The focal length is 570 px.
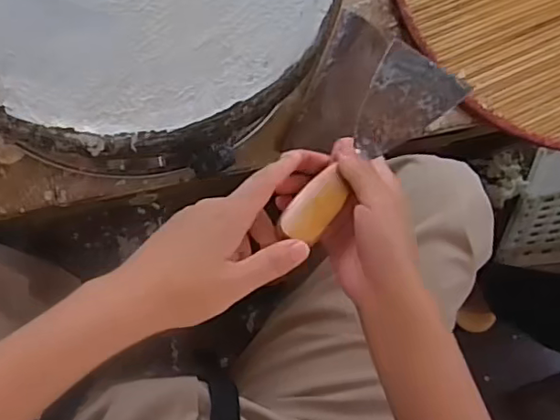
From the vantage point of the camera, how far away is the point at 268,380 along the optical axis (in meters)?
0.539

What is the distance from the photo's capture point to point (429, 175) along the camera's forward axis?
60.6 centimetres

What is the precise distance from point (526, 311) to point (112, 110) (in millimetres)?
645

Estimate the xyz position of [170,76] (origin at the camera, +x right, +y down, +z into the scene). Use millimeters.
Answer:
(-88, -103, 447)

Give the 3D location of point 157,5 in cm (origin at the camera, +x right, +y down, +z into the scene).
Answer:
(-9.7, -15.8, 44.7)

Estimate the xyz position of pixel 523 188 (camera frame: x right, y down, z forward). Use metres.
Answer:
(0.457, -0.037, 1.162)

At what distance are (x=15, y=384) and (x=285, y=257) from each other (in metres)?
0.168

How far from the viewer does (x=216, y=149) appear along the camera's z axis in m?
0.505

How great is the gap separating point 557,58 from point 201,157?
1.484 feet

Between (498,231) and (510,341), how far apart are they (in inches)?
8.54

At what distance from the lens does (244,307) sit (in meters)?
1.003

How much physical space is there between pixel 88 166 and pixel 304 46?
225 millimetres

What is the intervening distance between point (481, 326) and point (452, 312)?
546mm

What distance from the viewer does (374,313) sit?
38.0cm

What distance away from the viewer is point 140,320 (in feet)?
1.053

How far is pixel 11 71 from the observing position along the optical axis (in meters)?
0.417

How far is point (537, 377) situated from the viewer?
45.23 inches

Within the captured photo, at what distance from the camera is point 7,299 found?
580 mm
